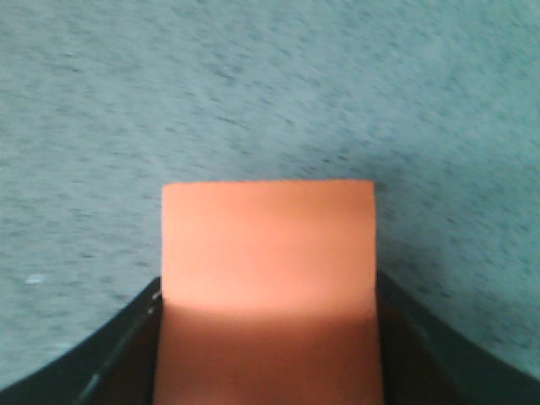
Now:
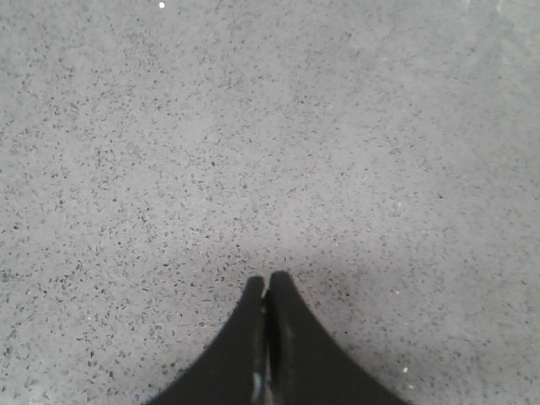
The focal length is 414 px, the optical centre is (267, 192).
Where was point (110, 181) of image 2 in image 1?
out of view
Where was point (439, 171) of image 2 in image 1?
out of view
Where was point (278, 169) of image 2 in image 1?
out of view
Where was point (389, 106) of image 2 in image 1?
out of view
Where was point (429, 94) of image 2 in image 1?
out of view
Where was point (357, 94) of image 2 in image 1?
out of view
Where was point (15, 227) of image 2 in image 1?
out of view
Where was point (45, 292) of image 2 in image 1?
out of view
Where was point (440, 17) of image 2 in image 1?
out of view
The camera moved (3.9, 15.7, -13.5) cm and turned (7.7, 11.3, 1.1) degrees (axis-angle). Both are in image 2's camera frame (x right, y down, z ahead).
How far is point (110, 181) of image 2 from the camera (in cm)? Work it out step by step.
In image 1: out of view, so can't triangulate
Depth by eye ≈ 26.8 cm
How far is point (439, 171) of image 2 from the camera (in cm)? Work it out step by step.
In image 1: out of view, so can't triangulate
Depth by eye ≈ 32.8 cm
